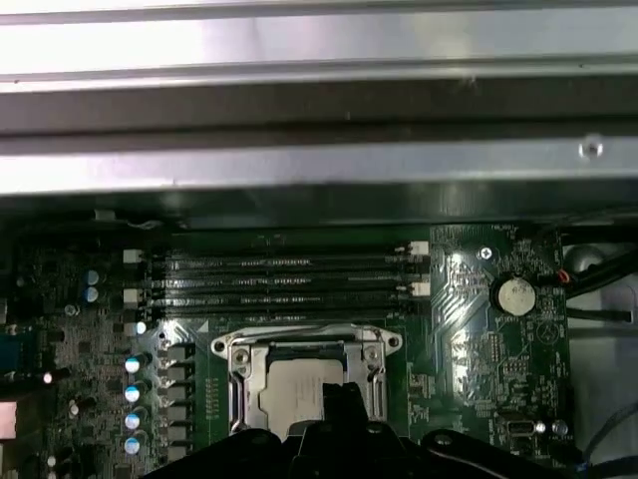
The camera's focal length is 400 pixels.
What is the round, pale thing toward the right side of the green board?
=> A coin cell battery
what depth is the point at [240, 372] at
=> It's 211 millimetres away.
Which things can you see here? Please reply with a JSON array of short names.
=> ["green circuit board", "memory slots", "processor in a metal socket frame", "coin cell battery", "capacitors", "black cables", "metal rails", "black gripper"]
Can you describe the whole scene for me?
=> A green computer motherboard sits inside a metal enclosure, with shiny metal rails running across the top of the view. The board has a row of long memory slots, a processor held in a metal frame, and many small components, with dark cables off to the right. A black gripper reaches in from the bottom, in front of the processor.
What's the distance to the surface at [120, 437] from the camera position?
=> It's roughly 211 millimetres from the lens.
